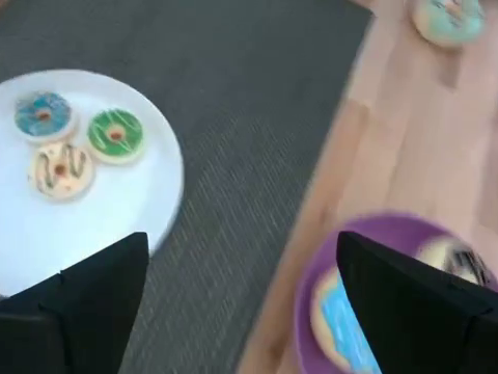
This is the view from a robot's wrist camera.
(1) To drag the purple plate at (395,229) toward the middle of the image, which side of it do you hold, right or left?
Solution: left
(2) To tow the purple plate at (395,229) closer to the centre of the photo, which side of it should the rope be tied to, right or left?
Solution: left
